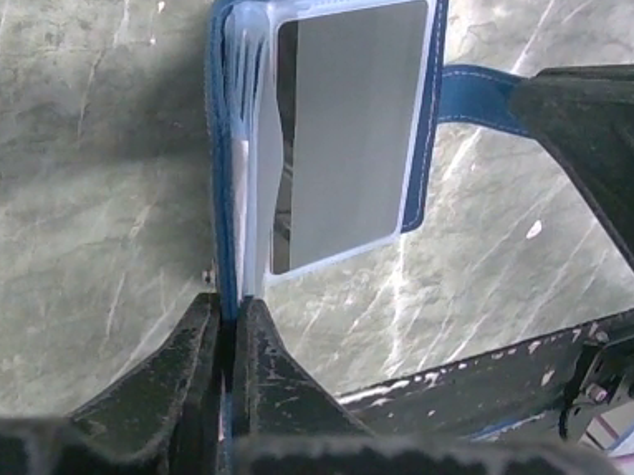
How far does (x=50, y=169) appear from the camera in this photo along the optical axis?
0.555 ft

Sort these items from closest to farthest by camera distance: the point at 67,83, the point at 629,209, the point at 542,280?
the point at 67,83
the point at 629,209
the point at 542,280

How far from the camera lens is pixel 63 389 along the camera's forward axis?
20.6cm

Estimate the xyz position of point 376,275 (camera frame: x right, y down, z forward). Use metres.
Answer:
(0.024, 0.016, 0.270)

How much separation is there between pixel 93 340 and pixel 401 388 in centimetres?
16.7

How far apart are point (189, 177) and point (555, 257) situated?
0.734 feet

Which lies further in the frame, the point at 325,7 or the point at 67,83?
the point at 325,7

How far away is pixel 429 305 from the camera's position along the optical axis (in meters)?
0.302

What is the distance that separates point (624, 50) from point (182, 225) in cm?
21.6

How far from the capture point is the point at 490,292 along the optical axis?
32.7 centimetres

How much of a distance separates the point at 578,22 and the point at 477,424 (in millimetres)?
229

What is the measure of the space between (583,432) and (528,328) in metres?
0.154

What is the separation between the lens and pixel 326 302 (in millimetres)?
260

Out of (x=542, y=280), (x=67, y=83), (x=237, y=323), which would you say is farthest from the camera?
(x=542, y=280)

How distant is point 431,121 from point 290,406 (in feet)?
0.524

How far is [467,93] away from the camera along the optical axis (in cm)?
23.4

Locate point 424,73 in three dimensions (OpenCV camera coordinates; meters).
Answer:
(0.035, -0.054, 0.217)

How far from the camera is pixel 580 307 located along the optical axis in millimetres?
392

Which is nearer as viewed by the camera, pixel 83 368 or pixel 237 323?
pixel 237 323

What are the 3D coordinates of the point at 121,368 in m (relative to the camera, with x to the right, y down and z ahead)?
(-0.066, 0.044, 0.216)

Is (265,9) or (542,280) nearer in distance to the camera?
(265,9)

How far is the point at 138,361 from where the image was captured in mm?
218

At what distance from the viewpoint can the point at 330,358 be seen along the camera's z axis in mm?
279
